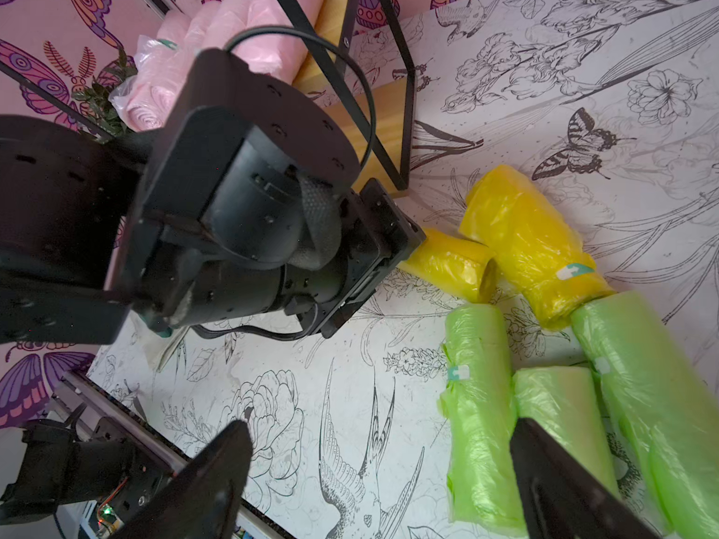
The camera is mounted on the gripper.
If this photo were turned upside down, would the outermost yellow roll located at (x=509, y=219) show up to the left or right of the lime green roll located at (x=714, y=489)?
Right.

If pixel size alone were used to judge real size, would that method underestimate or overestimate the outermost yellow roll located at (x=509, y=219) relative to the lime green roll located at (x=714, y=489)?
Underestimate.

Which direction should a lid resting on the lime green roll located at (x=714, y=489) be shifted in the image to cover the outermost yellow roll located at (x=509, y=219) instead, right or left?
Left.

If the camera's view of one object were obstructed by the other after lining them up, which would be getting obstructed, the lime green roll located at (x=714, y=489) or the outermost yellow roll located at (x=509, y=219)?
The outermost yellow roll.

